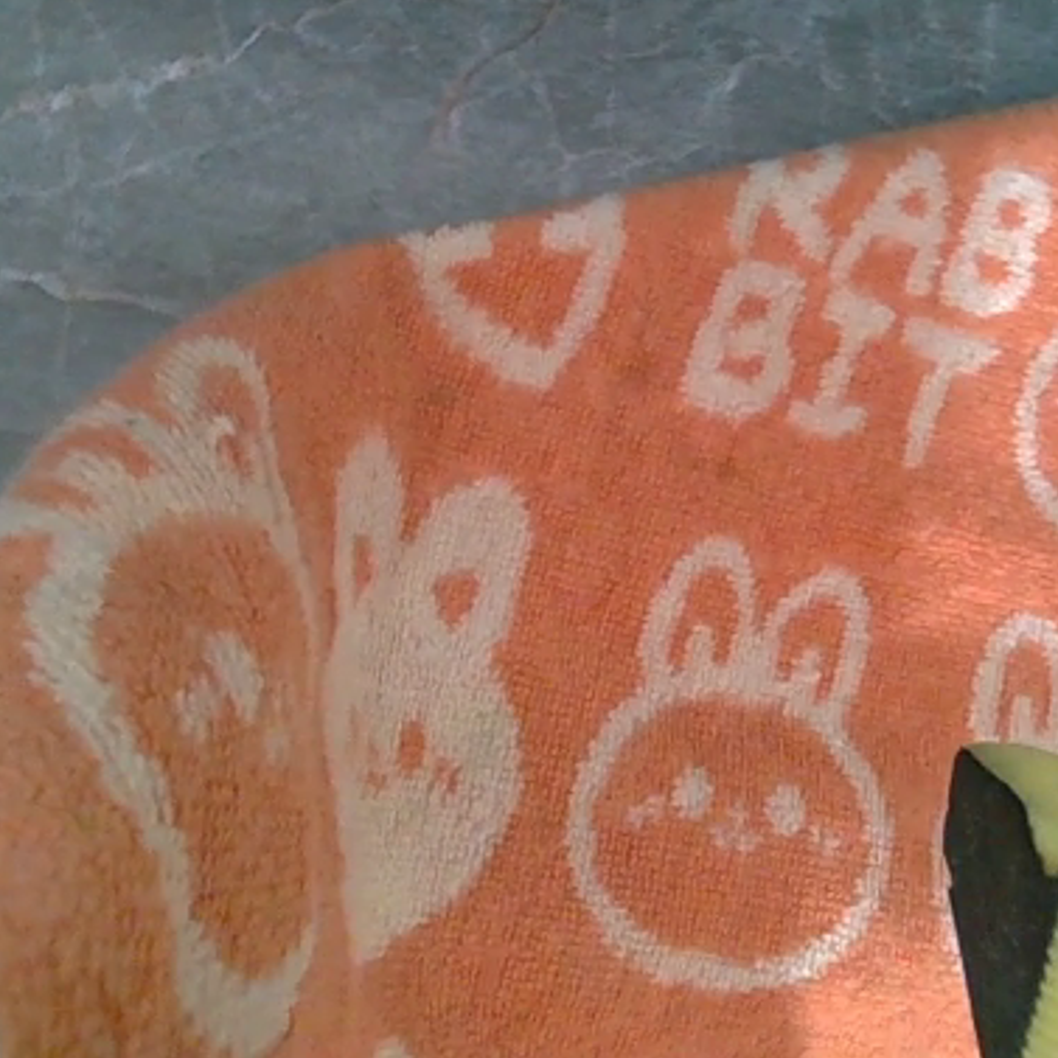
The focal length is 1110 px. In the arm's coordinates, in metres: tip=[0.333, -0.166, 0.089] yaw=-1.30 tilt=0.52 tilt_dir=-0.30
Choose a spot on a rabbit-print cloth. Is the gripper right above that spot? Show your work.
Rabbit-print cloth: pixel (632, 565)
Where the gripper would land: (468, 632)
Offset right in the image ≈ 0.025 m
Offset up in the image ≈ 0.009 m
Image right, in the arm's axes = (cos(yaw), sin(yaw)) = (cos(-1.30), sin(-1.30)) = (0.267, -0.964)
Image up, in the arm's axes = (-sin(yaw), cos(yaw)) = (0.964, 0.267)
Move = offset right × image right + offset up × image up = 0.025 × (0.267, -0.964) + 0.009 × (0.964, 0.267) = (0.015, -0.022) m
Goal = tip + move = (0.333, -0.166) + (0.015, -0.022) = (0.348, -0.188) m
Distance to move = √(0.015² + (-0.022)²) = 0.027 m
Lined up (within 0.02 m)? 0.027 ≥ 0.02, so no
